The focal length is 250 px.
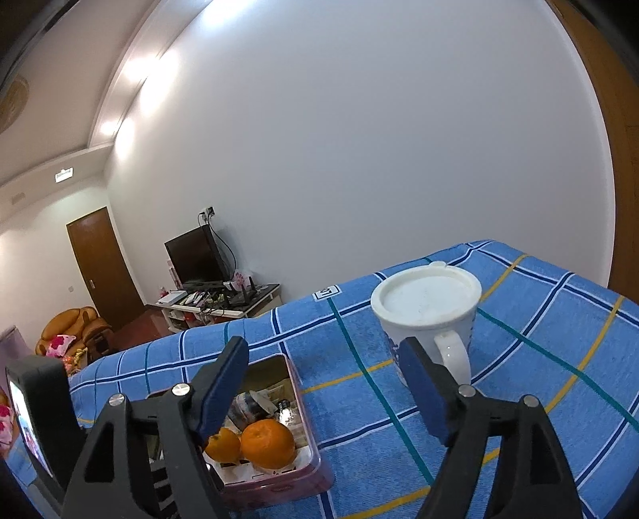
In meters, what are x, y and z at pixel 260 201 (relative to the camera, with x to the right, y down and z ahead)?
(-0.380, -0.449, 1.427)

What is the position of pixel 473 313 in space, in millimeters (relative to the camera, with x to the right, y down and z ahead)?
(118, 30, 164)

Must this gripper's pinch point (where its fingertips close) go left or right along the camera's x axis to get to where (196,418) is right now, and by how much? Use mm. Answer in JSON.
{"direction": "left", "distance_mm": 43}

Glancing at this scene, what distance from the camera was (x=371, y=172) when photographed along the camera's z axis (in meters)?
1.050

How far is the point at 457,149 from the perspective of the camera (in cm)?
80.9

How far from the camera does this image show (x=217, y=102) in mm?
1244

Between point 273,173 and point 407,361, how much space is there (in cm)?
138.0

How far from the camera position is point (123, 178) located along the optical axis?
92.71 inches

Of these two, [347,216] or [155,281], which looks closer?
[347,216]

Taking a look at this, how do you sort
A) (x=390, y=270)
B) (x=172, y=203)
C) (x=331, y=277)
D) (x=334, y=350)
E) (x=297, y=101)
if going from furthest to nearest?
1. (x=172, y=203)
2. (x=331, y=277)
3. (x=297, y=101)
4. (x=390, y=270)
5. (x=334, y=350)

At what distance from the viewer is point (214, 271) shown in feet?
5.690

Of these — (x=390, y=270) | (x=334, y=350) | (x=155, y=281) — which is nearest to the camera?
(x=334, y=350)

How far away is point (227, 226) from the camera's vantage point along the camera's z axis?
1658 mm

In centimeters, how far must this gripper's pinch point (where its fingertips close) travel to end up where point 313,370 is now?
16.6

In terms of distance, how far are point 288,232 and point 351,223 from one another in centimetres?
40.5

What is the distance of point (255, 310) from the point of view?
1.443 m

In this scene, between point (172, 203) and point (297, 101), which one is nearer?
point (297, 101)

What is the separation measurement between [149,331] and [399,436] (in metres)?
3.638

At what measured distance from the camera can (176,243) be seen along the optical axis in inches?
72.78

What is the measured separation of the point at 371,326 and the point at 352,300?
44mm

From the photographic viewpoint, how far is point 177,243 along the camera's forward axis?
6.026ft

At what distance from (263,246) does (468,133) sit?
1337 millimetres

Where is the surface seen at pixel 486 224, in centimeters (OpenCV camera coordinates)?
(71.7, -22.0, 88.0)

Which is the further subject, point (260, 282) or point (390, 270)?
point (260, 282)

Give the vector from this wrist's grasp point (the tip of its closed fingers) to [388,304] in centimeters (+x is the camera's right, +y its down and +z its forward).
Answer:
(5.6, -1.1, 7.7)

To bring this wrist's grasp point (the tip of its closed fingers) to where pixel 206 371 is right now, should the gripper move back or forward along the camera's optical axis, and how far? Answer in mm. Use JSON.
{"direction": "back", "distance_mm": 45}

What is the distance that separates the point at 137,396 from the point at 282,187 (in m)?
1.247
